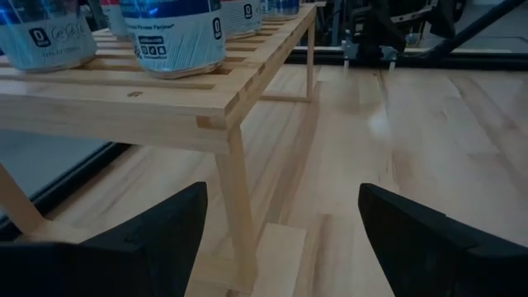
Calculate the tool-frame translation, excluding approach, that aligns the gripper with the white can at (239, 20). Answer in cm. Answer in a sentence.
Shift 3.4 cm to the left and 8.3 cm up.
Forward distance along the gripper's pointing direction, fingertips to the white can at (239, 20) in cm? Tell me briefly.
About 16.0 cm.
